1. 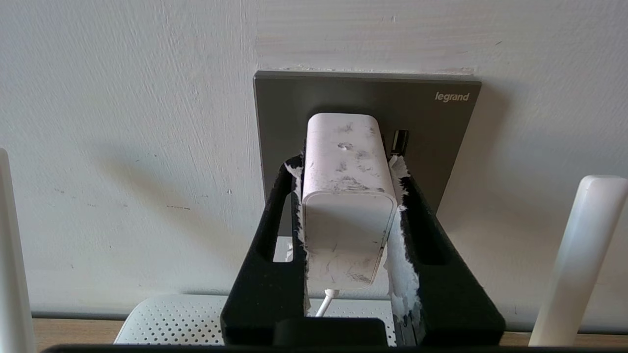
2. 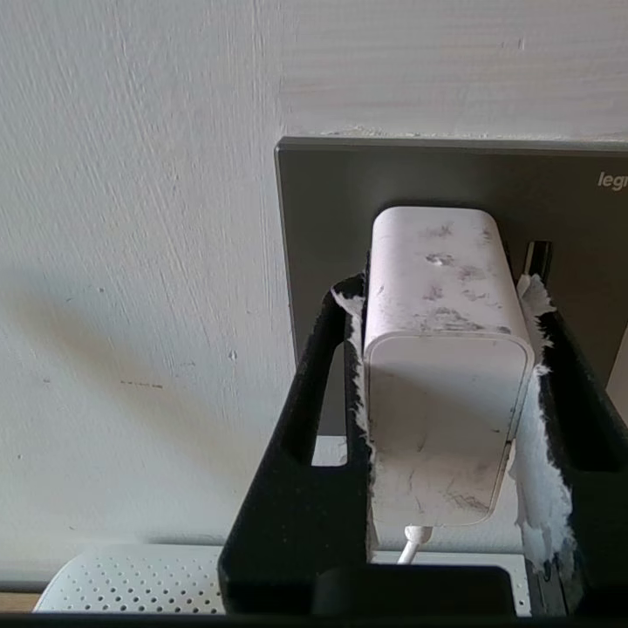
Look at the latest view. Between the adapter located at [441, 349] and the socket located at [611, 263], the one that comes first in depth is the adapter.
